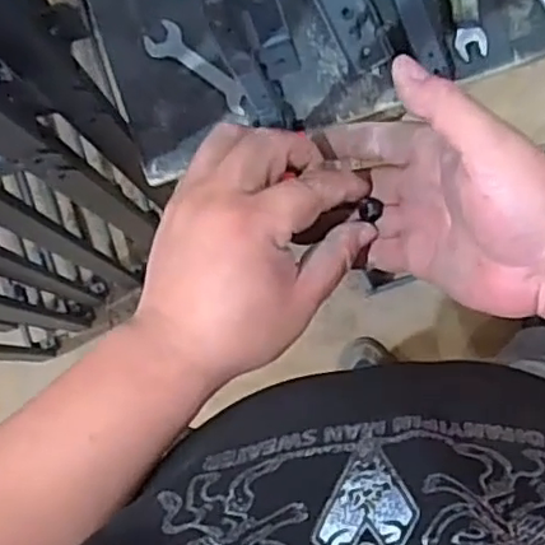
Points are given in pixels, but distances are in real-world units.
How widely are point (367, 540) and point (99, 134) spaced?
0.42 meters

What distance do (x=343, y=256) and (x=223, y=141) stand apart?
0.09 metres

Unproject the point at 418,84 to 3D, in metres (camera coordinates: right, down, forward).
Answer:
(0.070, -0.088, 0.360)

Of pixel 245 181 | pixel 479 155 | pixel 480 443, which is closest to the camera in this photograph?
pixel 480 443

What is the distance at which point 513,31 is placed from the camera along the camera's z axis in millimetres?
592

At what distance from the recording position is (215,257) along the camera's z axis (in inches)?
14.85

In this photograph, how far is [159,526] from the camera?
30.1 centimetres

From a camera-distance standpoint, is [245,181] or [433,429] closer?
[433,429]

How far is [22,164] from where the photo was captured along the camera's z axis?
0.52 m

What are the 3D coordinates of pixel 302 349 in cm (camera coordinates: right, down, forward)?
(5.9, 14.6, 140.2)

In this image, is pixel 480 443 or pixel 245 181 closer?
pixel 480 443

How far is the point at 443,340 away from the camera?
4.417 feet

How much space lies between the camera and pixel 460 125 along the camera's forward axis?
352 mm

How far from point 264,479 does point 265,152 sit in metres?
0.18

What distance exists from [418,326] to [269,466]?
1082 millimetres

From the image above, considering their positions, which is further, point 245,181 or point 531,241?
point 245,181

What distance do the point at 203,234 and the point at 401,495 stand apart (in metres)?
0.17

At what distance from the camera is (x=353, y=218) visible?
437 mm

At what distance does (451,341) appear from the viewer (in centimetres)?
134.2

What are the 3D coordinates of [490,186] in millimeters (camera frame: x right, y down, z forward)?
(103, -40, 348)

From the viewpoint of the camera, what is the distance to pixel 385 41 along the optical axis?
1.980 ft

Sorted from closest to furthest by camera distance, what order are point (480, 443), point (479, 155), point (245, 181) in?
point (480, 443) → point (479, 155) → point (245, 181)

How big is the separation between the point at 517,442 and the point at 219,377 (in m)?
0.16
